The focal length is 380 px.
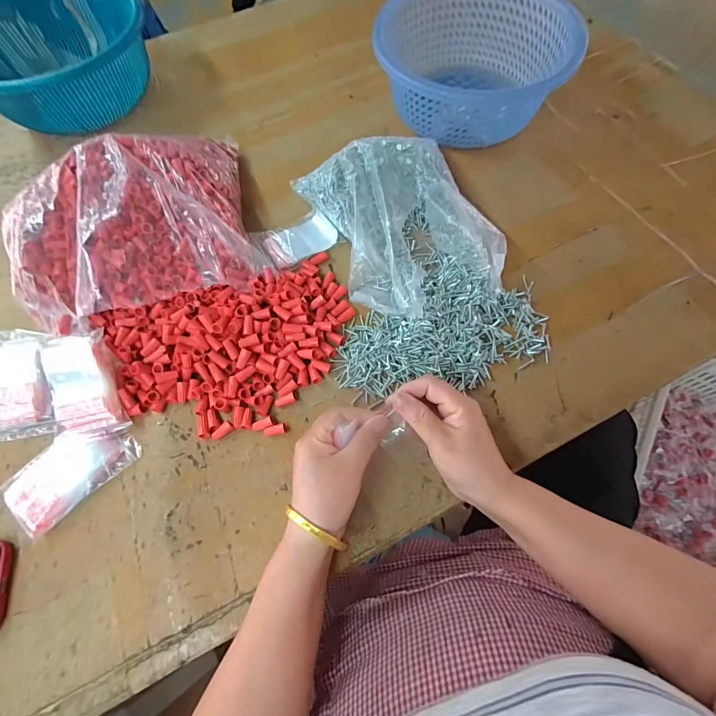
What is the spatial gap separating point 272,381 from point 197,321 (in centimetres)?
10.5

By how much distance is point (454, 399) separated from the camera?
0.334 m

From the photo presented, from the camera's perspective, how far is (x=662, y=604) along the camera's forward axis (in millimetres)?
265

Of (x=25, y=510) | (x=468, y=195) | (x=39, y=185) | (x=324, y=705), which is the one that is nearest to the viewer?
(x=324, y=705)

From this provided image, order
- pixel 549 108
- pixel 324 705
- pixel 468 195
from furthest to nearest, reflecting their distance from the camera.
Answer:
pixel 549 108 > pixel 468 195 > pixel 324 705

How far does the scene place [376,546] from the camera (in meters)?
0.353

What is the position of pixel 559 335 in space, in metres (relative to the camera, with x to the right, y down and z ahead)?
(0.229, -0.025, 0.430)

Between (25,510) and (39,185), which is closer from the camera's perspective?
(25,510)

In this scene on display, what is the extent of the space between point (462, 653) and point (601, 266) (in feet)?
1.446

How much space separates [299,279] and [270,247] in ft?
0.214

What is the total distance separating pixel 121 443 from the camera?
398 millimetres

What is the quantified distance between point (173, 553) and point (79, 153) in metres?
0.455

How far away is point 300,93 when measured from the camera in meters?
0.632

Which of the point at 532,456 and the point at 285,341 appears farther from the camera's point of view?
the point at 285,341

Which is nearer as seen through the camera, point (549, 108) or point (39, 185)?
point (39, 185)

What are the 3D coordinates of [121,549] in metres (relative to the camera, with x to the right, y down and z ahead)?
(-0.225, 0.182, 0.359)

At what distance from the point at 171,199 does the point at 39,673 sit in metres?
0.459

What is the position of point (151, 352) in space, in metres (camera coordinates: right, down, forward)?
(-0.228, -0.006, 0.419)

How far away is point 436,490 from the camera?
37.1 cm

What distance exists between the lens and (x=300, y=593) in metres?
0.288

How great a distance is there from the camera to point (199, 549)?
355 mm

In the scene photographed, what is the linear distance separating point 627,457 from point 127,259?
0.674 metres

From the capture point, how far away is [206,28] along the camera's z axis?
68.6 centimetres
